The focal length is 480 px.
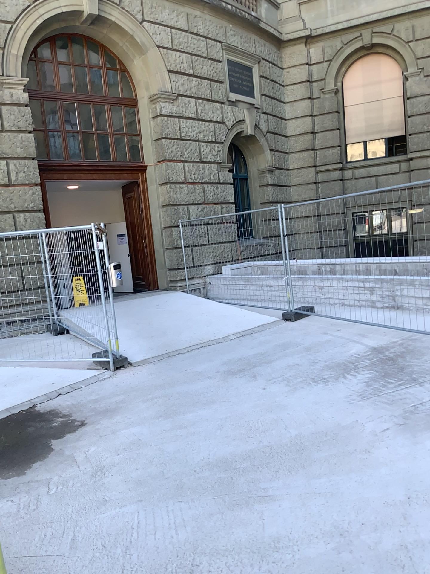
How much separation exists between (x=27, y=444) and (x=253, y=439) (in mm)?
2042

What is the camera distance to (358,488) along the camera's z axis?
290 centimetres

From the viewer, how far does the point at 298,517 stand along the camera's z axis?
268 centimetres

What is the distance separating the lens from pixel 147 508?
9.71ft

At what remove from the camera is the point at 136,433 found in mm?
4191

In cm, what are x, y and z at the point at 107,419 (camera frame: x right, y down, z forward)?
(-103, 133, 459)

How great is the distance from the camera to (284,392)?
4.76 m

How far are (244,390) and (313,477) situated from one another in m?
1.93

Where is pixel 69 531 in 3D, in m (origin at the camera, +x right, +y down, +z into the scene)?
(-0.86, 1.49, 2.84)

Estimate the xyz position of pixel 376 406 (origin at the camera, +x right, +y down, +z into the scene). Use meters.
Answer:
(1.40, 1.08, 4.11)

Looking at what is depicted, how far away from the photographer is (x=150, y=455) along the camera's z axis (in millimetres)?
3725

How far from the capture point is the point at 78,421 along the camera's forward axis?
460cm

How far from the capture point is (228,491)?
3.05 metres

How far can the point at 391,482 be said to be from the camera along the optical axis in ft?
9.63
